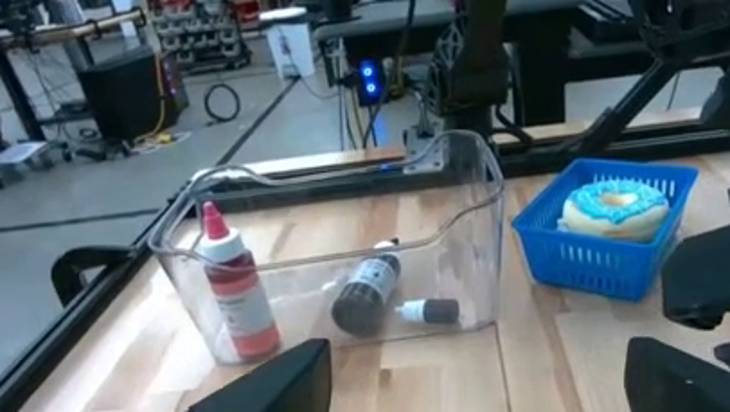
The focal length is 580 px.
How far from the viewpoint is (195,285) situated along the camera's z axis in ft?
1.380

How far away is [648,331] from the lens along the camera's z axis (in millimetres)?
387

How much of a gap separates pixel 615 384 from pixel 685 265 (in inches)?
8.10

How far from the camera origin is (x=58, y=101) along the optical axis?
4.560 m

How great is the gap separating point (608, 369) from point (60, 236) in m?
3.277

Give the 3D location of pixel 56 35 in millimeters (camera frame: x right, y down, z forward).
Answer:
(-2079, -1149, 4309)

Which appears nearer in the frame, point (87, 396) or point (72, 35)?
point (87, 396)

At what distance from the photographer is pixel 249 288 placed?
419 mm

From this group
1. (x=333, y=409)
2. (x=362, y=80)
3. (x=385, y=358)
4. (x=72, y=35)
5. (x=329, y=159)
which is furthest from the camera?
(x=72, y=35)

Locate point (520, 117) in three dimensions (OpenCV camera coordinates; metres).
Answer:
(0.282, -0.158, 1.043)

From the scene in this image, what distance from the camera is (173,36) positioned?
5.258 meters

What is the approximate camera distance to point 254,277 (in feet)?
1.368

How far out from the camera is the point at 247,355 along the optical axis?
1.445 feet

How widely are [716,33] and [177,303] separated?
18.82 inches

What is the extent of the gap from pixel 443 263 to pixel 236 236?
0.481 ft

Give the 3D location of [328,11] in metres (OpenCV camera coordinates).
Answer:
(-0.061, -0.342, 1.077)

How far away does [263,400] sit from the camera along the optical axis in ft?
0.253

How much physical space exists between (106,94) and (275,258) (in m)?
3.906

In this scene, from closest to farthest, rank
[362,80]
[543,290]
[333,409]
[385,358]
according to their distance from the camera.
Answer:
[333,409], [385,358], [543,290], [362,80]

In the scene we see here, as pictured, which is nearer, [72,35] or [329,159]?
[329,159]

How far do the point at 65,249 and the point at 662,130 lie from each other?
2.955 m

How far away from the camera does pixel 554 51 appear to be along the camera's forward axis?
0.972 m

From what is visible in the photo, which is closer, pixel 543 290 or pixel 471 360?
pixel 471 360
